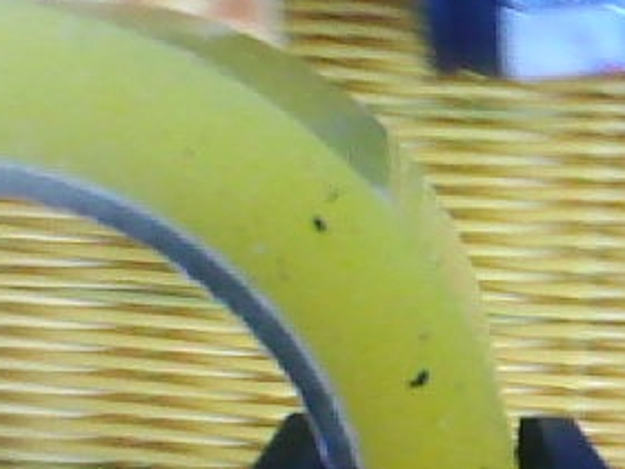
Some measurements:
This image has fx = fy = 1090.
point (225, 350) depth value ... 26.4 cm
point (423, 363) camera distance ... 8.8 cm
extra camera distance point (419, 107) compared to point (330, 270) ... 17.1 cm
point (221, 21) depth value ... 24.7 cm
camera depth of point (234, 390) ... 26.3 cm
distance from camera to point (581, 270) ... 25.1 cm
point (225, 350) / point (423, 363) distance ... 17.9 cm
